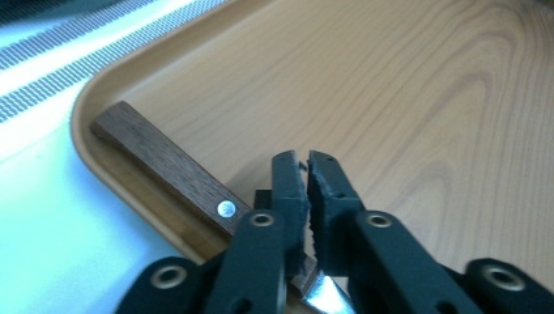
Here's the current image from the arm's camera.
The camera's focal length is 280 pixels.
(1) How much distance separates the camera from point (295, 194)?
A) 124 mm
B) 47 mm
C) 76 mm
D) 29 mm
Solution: C)
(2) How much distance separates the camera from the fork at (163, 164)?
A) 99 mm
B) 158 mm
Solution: A)
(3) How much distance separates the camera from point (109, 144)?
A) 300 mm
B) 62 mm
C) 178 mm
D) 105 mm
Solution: D)
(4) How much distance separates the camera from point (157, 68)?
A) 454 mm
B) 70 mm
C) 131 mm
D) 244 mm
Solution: C)
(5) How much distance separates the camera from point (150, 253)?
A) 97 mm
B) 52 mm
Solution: A)
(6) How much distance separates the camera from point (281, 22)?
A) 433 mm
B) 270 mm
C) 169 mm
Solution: C)
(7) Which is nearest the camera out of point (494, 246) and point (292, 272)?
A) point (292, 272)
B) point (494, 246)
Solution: A)
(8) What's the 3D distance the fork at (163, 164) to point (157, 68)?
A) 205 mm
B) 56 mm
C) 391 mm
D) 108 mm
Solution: B)
